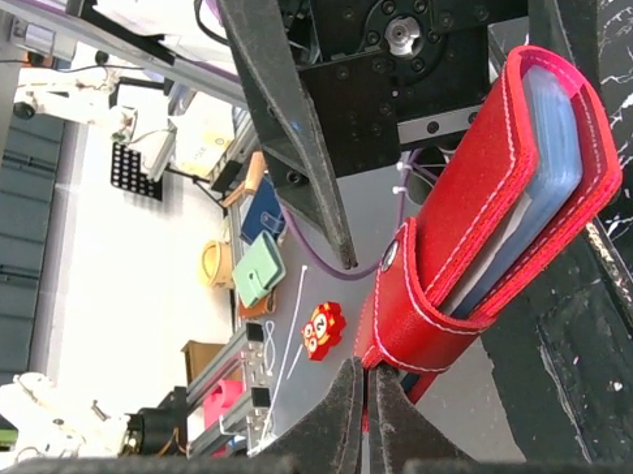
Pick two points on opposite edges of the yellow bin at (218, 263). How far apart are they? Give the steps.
Actual size ≈ 23.3 cm
Opposite edges: (216, 241), (216, 285)
Apparent size = 285 − 241 = 44 px
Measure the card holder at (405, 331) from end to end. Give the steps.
Actual size ≈ 7.6 cm
Opposite edges: (406, 371), (588, 83)
Apparent size = √((588 − 406)² + (371 − 83)²) = 341 px
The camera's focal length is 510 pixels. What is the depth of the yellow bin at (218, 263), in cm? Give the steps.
Distance = focal length × actual size ÷ apparent size = 510 × 23.3 ÷ 44 = 270.1 cm
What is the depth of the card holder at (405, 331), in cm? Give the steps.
Distance = focal length × actual size ÷ apparent size = 510 × 7.6 ÷ 341 = 11.4 cm
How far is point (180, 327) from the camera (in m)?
2.475
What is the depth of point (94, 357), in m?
2.175
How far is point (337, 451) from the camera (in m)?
0.080
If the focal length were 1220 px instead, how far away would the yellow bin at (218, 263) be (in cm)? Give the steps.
Distance = focal length × actual size ÷ apparent size = 1220 × 23.3 ÷ 44 = 646.0 cm
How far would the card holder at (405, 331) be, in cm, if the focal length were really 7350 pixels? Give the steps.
Distance = focal length × actual size ÷ apparent size = 7350 × 7.6 ÷ 341 = 163.8 cm
